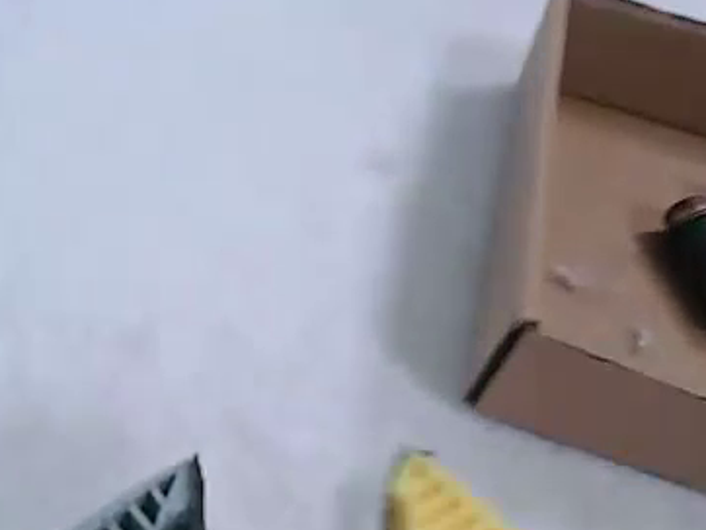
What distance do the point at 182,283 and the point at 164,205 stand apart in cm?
3.3

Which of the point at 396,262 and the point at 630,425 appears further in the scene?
the point at 396,262

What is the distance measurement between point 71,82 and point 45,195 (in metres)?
0.06

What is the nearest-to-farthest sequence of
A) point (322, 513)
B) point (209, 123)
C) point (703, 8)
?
point (322, 513), point (209, 123), point (703, 8)

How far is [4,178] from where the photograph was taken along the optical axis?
0.918 feet

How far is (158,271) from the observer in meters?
0.27

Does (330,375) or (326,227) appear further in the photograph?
(326,227)

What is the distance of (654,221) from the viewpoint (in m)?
0.32

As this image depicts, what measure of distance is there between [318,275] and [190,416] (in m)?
0.07

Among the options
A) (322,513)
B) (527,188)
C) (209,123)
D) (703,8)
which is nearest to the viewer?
(322,513)

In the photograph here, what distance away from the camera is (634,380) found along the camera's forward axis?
0.733 feet

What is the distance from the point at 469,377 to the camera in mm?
259

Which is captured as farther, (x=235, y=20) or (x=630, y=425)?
(x=235, y=20)

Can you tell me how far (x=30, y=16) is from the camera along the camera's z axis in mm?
336

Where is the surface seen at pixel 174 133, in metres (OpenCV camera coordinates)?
(-0.063, -0.047, 0.310)

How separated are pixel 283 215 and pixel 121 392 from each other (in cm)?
8.7

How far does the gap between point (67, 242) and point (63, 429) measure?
2.64 inches

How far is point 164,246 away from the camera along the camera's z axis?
275 millimetres

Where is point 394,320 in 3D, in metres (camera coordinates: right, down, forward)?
(0.013, 0.017, 0.274)

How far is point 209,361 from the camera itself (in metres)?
0.25

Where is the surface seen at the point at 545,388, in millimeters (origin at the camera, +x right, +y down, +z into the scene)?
(49, 32, 234)

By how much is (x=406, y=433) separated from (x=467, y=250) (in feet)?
0.25

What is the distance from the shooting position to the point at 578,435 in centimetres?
24.7
